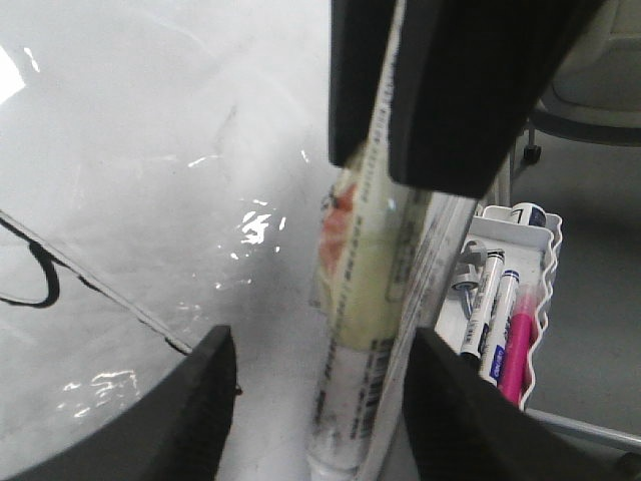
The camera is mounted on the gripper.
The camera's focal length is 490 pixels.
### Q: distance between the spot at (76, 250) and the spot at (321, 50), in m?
0.175 m

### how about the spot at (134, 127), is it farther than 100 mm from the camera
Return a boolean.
true

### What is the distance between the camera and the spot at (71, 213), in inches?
6.6 in

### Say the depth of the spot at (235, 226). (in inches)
7.9 in

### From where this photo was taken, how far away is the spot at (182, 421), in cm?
7.4 cm

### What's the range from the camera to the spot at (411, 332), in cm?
22.2 cm

